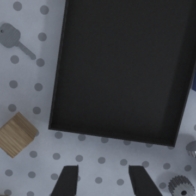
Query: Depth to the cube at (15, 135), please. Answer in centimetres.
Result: I'd estimate 33.2 cm.
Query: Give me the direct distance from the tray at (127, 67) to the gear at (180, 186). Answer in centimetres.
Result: Best guess: 20.0 cm.
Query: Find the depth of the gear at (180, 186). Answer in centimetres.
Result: Maybe 38.8 cm.
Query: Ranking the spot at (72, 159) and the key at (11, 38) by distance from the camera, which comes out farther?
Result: the spot at (72, 159)
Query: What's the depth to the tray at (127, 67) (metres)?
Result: About 0.356 m.
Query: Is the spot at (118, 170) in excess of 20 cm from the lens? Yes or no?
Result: yes
